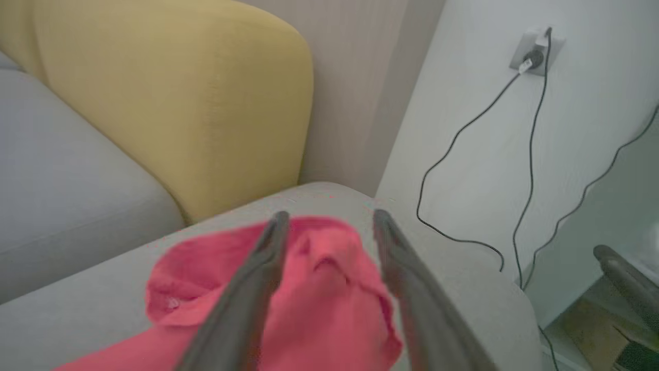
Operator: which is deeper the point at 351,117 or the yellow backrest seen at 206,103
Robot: the point at 351,117
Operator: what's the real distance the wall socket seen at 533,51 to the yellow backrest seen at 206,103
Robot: about 28.6 inches
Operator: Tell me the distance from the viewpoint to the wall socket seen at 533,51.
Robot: about 22.3 inches
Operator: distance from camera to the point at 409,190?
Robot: about 33.8 inches
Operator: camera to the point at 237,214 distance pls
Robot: about 17.7 inches
